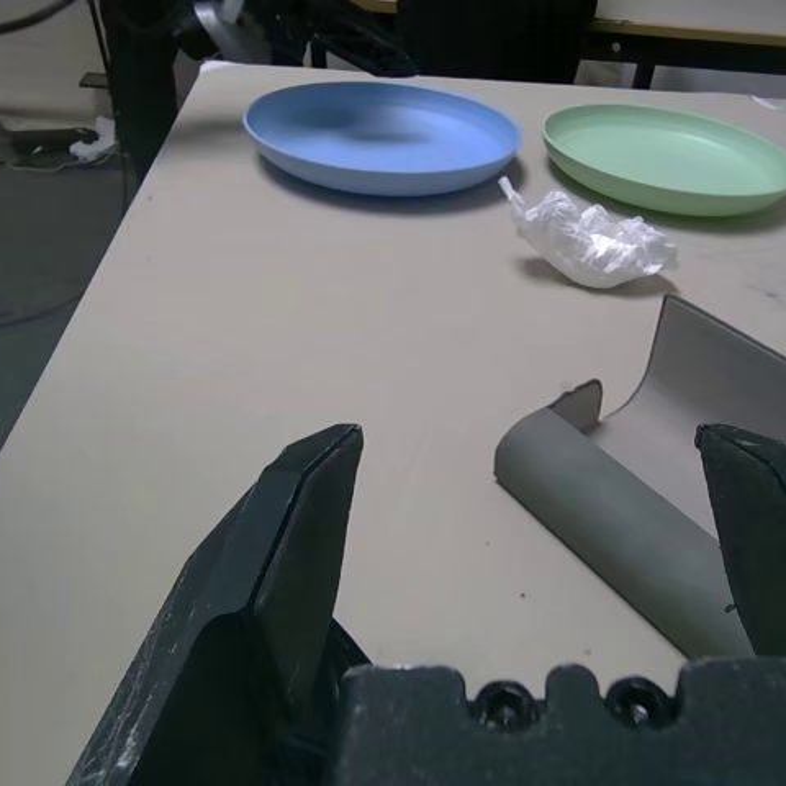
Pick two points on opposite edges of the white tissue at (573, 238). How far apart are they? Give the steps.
Actual size ≈ 8.4 cm
Edges: (515, 220), (664, 268)
Size in pixels = sqrt((664 - 515)^2 + (268 - 220)^2) = 157 px
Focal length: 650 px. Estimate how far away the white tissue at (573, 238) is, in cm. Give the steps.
Depth = focal length * actual size / size in pixels = 650 * 8.4 / 157 = 34.8 cm
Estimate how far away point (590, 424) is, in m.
0.256
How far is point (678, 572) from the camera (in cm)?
18.3
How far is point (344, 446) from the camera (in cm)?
11.3
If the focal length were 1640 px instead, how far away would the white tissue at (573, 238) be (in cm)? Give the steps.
Depth = focal length * actual size / size in pixels = 1640 * 8.4 / 157 = 87.7 cm
